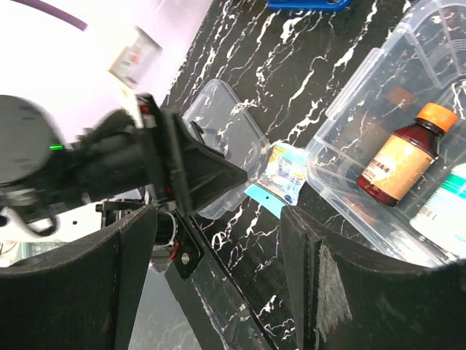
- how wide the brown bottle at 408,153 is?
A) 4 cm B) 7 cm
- A) 4 cm
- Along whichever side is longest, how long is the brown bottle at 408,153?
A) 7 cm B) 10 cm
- B) 10 cm
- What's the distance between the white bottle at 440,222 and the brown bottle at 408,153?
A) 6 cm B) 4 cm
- A) 6 cm
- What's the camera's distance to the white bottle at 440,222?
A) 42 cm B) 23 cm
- B) 23 cm
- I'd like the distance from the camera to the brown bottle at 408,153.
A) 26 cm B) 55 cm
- A) 26 cm
